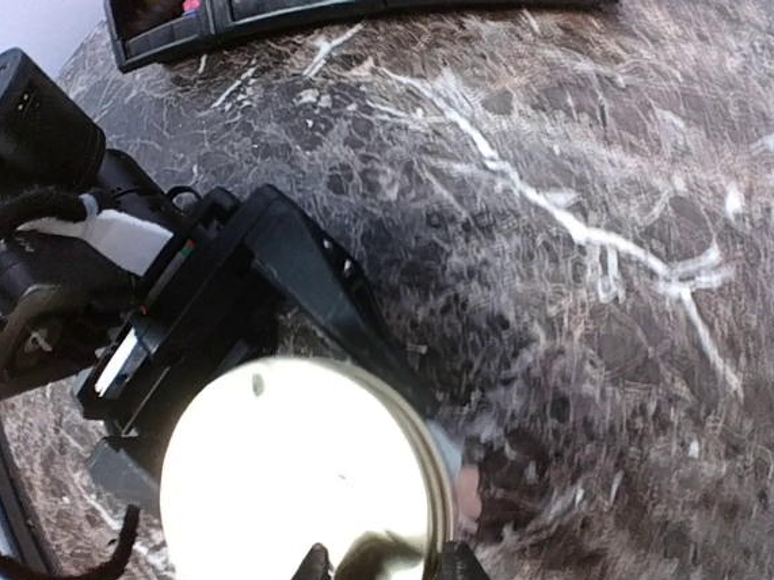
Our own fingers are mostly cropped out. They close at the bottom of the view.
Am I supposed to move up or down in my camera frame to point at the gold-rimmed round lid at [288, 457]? up
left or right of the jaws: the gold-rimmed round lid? left
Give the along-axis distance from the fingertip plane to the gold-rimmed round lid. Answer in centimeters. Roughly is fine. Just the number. 2
